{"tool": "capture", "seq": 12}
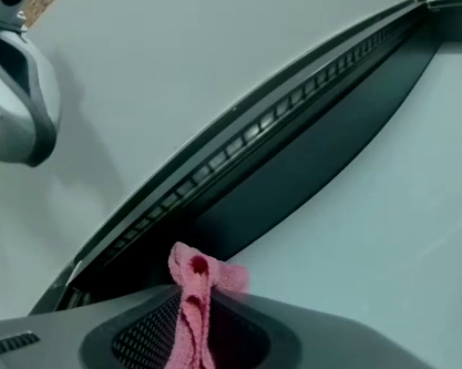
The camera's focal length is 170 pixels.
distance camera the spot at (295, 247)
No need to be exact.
5 inches

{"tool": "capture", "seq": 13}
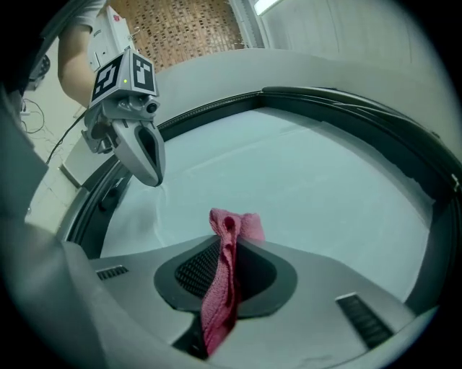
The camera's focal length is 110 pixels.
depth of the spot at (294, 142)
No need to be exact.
9 inches

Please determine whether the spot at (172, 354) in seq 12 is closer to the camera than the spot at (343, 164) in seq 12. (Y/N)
Y

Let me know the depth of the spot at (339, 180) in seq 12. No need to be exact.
5 inches

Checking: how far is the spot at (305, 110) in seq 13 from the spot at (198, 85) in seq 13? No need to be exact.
22 inches

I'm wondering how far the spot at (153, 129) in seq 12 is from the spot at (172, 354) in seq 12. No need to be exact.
8 inches

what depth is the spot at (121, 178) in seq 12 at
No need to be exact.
7 inches

